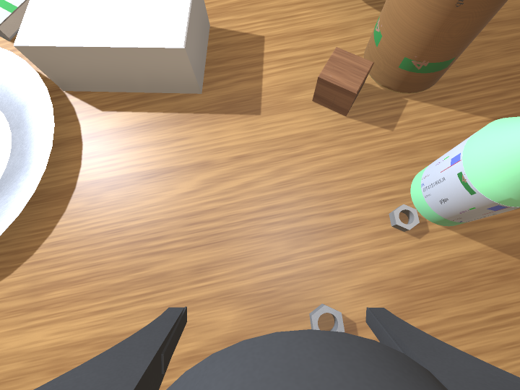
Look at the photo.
Along where the gripper points, the separation between its tips and the bottle seen at x=472, y=177 is 31 mm.
The three-part move needed to put the fingertips on the box seen at x=118, y=44 is 103 mm left, 147 mm up and 88 mm forward.
The distance from the camera to the nut seen at x=323, y=309 is 178 mm.
Projected onto the approach axis, the distance from the fingertips to the cube seen at x=341, y=81 comes to 93 mm.
